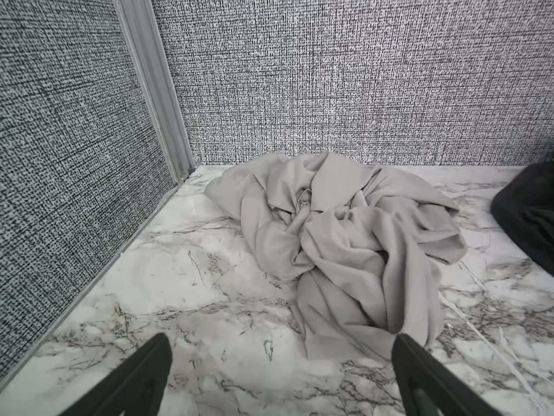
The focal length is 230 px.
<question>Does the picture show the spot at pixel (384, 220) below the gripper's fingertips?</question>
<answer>no</answer>
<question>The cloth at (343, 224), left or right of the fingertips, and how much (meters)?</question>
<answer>right 0.060 m</answer>
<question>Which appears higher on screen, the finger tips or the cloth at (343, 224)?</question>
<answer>the cloth at (343, 224)</answer>
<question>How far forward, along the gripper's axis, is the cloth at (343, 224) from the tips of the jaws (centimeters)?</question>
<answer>about 12.0 cm</answer>
